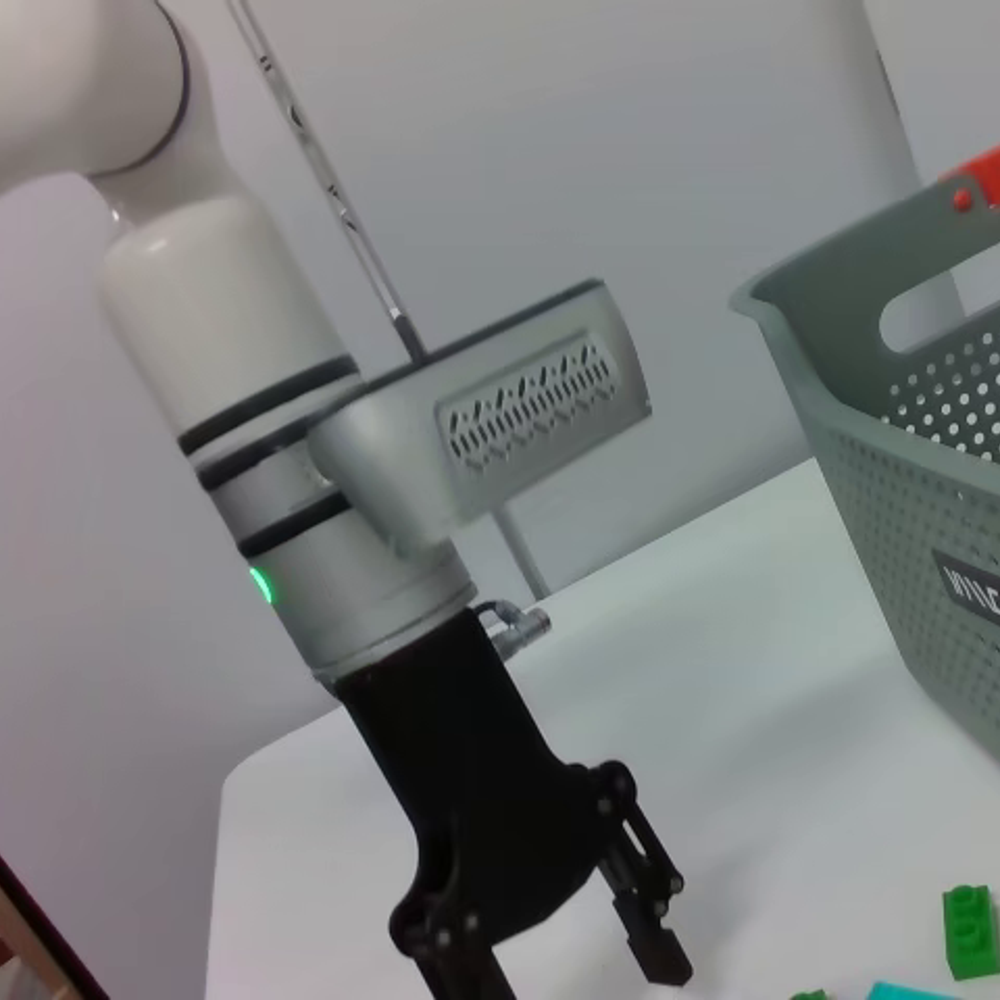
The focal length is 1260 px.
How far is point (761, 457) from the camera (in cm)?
85.7
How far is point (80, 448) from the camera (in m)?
0.756
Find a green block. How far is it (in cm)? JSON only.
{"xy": [967, 907], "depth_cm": 42.8}
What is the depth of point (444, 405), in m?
0.367
